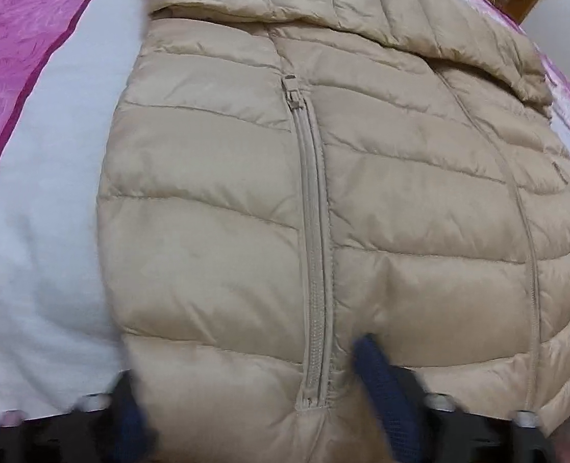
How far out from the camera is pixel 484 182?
148 mm

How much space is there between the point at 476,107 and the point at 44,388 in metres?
0.31

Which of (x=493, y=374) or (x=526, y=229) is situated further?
(x=526, y=229)

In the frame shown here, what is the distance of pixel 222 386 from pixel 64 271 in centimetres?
7.4

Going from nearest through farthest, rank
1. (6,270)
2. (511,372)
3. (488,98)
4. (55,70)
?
1. (6,270)
2. (511,372)
3. (55,70)
4. (488,98)

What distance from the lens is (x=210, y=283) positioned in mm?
96

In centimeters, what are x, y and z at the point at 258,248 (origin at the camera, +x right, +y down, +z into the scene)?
(-0.9, 0.6, 10.7)

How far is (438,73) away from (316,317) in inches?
8.96

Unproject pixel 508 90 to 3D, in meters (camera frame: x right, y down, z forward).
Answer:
(0.240, -0.157, 0.251)

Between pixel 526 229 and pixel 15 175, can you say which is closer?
pixel 15 175

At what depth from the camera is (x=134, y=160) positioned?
0.10 m

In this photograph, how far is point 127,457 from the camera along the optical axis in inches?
2.30

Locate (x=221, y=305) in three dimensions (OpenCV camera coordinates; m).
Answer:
(-0.020, 0.023, 0.096)

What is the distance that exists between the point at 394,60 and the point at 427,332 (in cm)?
18.7

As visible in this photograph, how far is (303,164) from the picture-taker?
0.13m

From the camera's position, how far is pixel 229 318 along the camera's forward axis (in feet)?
0.31

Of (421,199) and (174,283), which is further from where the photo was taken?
(421,199)

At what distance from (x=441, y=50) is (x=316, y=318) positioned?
0.25m

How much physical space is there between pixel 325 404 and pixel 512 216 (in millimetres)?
141

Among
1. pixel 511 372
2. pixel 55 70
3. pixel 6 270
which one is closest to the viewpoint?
pixel 6 270

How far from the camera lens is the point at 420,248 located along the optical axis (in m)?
0.12

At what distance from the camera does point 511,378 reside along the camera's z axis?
11.1 cm

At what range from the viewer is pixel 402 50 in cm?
21.1
